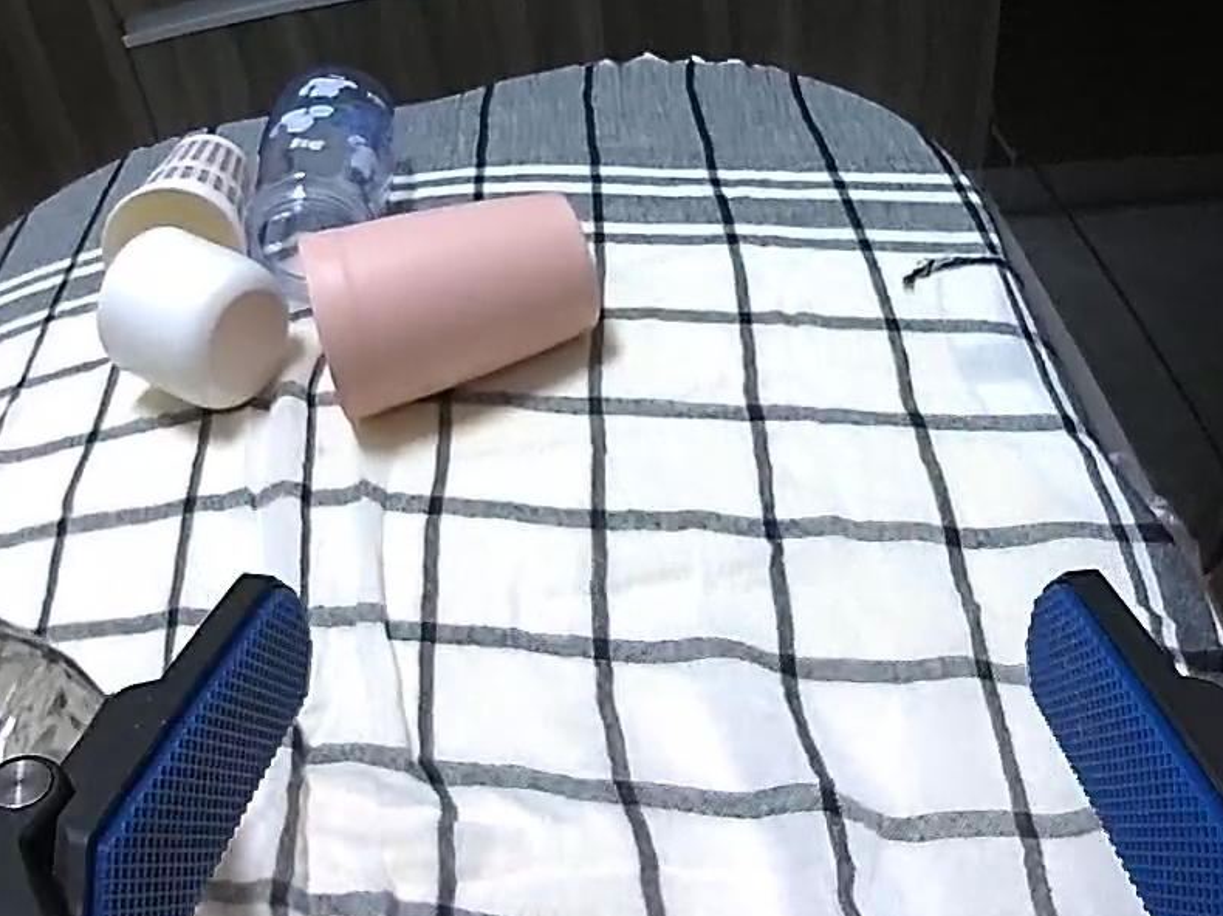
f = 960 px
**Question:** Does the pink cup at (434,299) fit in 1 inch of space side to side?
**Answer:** No

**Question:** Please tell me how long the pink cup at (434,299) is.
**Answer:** Around 4.1 inches, longest side.

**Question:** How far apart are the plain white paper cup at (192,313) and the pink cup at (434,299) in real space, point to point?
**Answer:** Close to 4.0 inches.

